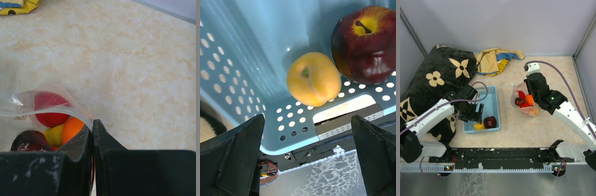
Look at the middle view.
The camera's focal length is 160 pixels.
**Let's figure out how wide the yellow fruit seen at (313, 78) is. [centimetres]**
5.8

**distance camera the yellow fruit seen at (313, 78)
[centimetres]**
16.9

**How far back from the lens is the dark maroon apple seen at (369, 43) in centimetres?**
14.4

